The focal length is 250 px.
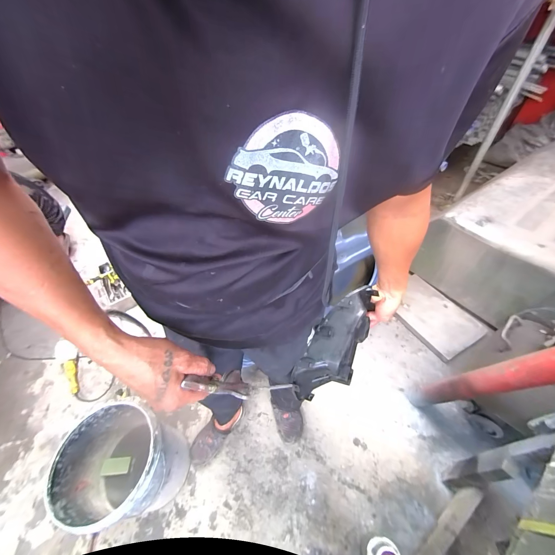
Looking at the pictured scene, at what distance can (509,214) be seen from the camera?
1.069m

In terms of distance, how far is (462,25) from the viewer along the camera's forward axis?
0.451ft

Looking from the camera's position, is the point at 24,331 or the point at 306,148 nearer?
the point at 306,148

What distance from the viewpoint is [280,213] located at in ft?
0.646

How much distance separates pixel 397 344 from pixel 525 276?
575 mm

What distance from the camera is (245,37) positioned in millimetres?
124

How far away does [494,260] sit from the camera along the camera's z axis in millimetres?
1130

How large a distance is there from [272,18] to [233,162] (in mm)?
70

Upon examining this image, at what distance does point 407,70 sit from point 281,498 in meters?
1.178

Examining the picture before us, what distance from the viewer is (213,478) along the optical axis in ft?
3.108

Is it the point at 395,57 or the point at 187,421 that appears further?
the point at 187,421

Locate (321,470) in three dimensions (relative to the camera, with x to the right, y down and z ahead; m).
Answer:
(0.165, 0.722, 0.942)

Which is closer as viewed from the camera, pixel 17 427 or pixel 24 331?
pixel 17 427

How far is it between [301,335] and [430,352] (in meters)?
1.054

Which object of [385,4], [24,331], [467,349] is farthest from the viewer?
[24,331]

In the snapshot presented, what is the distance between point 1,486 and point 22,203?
134.8 cm

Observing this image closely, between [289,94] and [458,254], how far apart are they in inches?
51.73

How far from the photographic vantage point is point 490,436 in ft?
3.031

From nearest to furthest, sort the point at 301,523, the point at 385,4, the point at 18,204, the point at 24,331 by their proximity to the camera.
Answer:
the point at 385,4 < the point at 18,204 < the point at 301,523 < the point at 24,331

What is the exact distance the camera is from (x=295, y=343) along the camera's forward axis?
1.612 ft

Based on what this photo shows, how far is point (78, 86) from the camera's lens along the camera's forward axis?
13.7 centimetres

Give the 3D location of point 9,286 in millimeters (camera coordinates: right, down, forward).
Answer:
(-258, 9, 242)

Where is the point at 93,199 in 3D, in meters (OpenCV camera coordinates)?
(-0.143, -0.061, 0.196)
